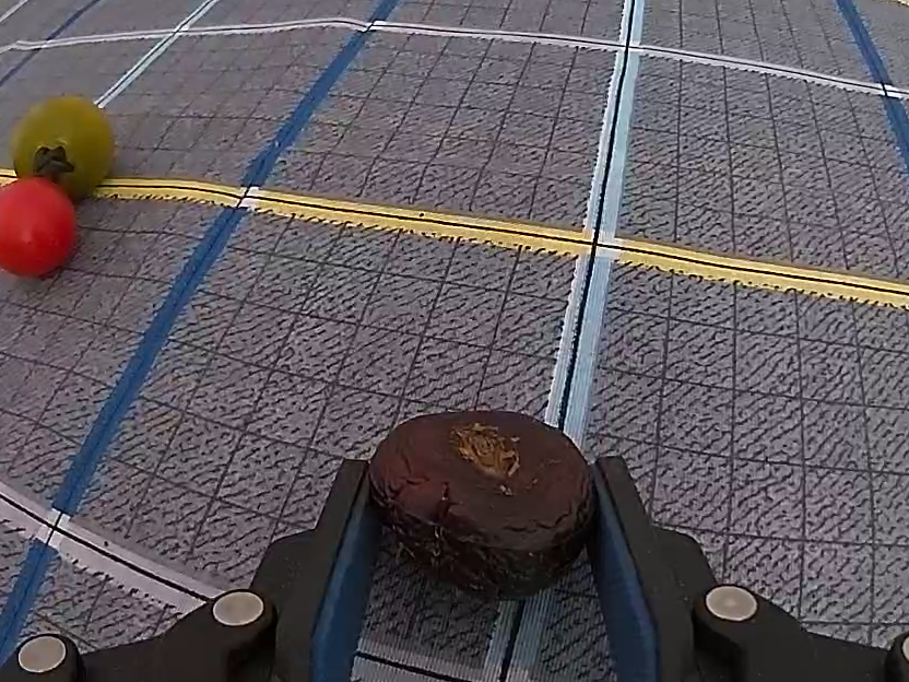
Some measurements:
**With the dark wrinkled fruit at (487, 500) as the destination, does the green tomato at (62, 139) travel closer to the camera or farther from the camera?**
closer

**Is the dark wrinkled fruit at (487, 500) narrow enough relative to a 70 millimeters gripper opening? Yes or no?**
yes

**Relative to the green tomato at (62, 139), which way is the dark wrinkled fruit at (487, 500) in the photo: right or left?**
right

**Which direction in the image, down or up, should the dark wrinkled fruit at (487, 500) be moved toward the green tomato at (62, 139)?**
up

